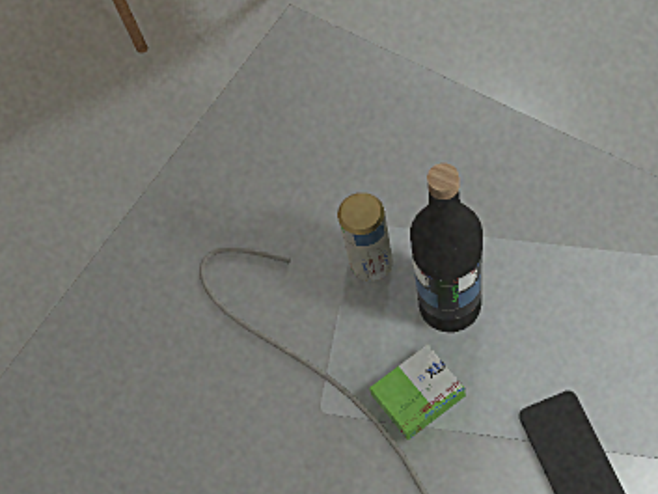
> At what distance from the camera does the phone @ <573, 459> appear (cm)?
112.8 cm.
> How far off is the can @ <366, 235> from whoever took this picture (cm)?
115.4 cm.
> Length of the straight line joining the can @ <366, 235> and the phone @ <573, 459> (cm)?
34.1 cm.
